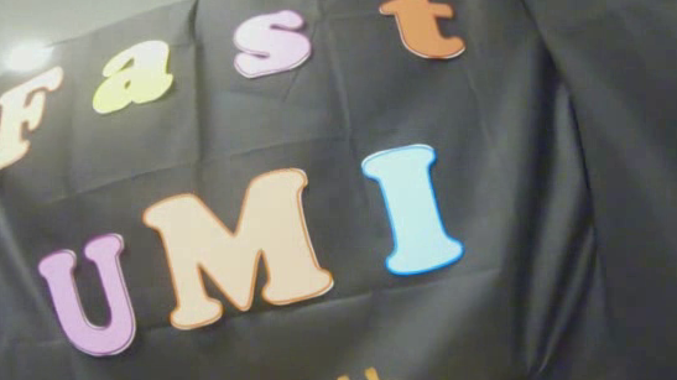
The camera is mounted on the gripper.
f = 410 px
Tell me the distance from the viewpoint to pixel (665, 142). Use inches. 26.0
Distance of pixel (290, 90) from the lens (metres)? 0.989
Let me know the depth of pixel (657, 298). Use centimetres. 66.7
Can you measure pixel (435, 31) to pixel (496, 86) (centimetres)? 24.2
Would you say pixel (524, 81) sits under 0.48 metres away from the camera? no
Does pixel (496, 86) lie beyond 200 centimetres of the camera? no
